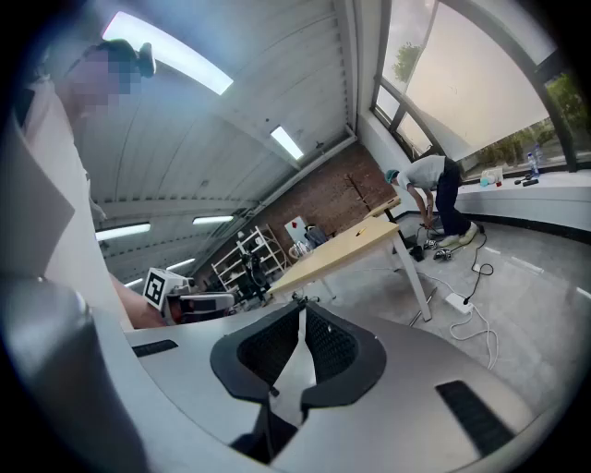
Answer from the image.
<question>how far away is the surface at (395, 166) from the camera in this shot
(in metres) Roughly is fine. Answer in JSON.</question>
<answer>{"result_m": 2.6}</answer>
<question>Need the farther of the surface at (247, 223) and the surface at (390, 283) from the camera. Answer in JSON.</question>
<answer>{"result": "surface at (247, 223)"}</answer>
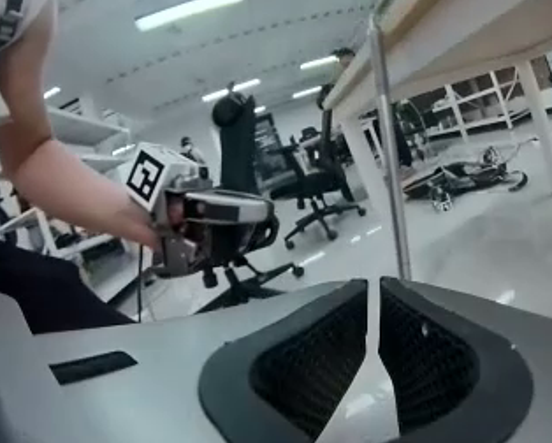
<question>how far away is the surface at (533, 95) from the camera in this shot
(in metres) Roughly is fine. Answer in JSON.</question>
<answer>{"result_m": 0.7}</answer>
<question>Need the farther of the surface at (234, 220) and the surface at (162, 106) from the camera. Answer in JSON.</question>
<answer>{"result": "surface at (162, 106)"}</answer>
